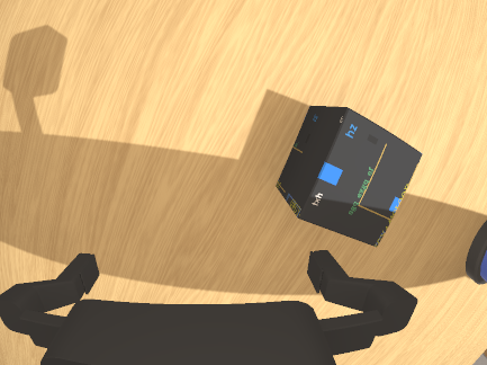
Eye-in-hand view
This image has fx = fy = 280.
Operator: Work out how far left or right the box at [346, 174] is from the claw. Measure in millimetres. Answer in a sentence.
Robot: Taken left-right from the claw, the box at [346, 174] is located 75 millimetres right.
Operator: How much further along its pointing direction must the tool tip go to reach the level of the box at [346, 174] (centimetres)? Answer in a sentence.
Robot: The fingertips would draw even with the box at [346, 174] after a forward move of 1.4 centimetres.
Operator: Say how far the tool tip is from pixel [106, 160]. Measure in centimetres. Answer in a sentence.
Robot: Pixel [106, 160] sits 11.0 centimetres from the gripper's fingertips.
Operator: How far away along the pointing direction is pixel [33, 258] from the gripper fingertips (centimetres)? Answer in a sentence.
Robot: The forward offset of pixel [33, 258] from the gripper's fingertips along the approach axis is 7.3 centimetres.
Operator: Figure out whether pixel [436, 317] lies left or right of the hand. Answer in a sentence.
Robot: To reach pixel [436, 317], the hand has to go right.
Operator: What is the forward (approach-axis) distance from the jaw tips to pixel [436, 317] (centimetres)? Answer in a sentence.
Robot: Along the tool axis, pixel [436, 317] sits beyond the tool tip by 7.2 centimetres.
